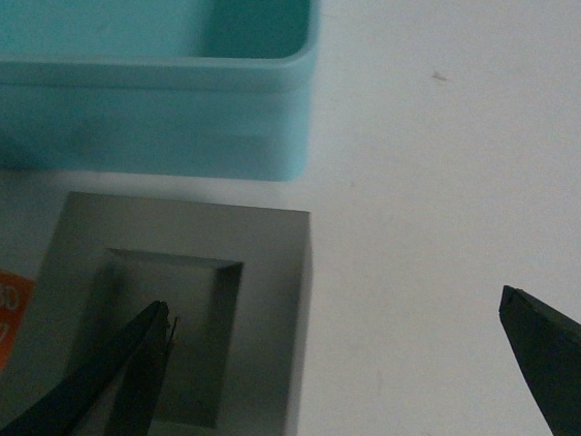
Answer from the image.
Q: Tell me the distance from the viewpoint to the surface at (226, 133). Measure in meters. Return JSON.
A: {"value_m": 0.188}
Q: Tell me the distance from the viewpoint to the surface at (133, 96). Measure in meters. Return JSON.
A: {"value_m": 0.163}
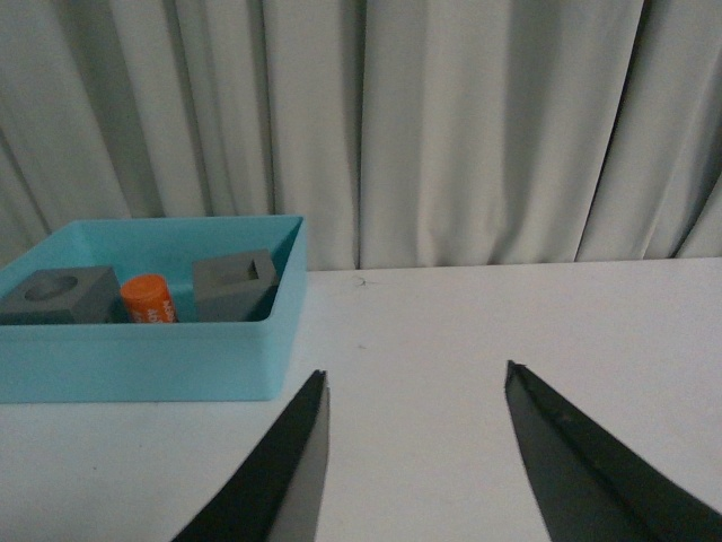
Q: Tell me the distance from the viewpoint to the surface at (475, 98). Measure in meters. Return JSON.
A: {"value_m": 0.541}
Q: Tell me the distance from the viewpoint to the surface at (251, 146). Measure in meters. Return JSON.
A: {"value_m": 0.551}
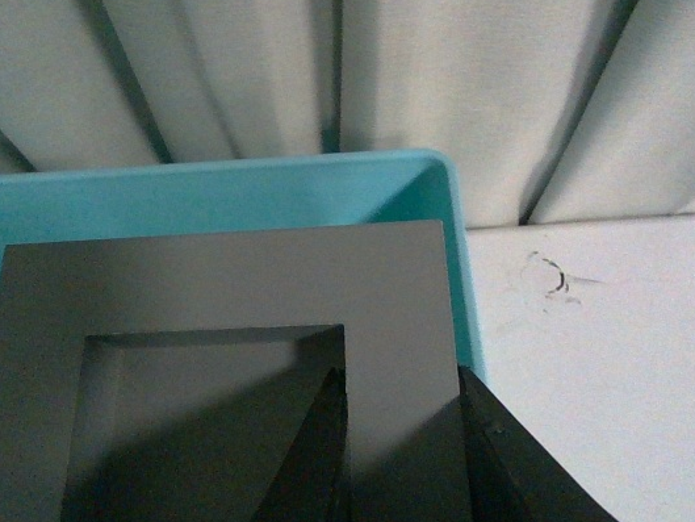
Q: Tell me the distance from the viewpoint to the surface at (273, 371). Measure in meters. Return JSON.
A: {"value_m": 0.104}
Q: Tell me the distance from the viewpoint to the surface at (344, 108). Measure in meters. Return JSON.
A: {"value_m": 0.232}
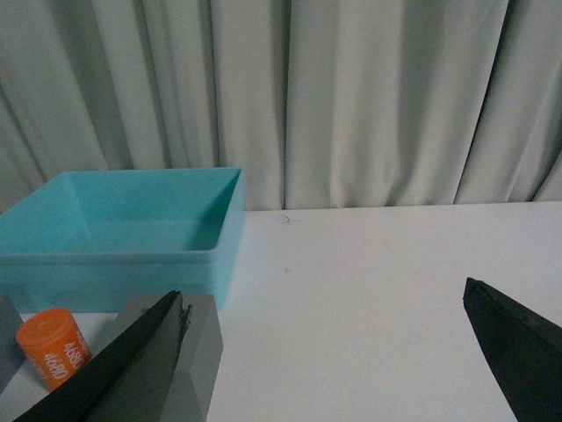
Q: Tell me the distance from the viewpoint to the surface at (396, 100). Measure in meters. Return JSON.
A: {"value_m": 0.562}
Q: Tell me the distance from the viewpoint to the surface at (362, 22). Measure in meters. Return JSON.
A: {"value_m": 0.493}
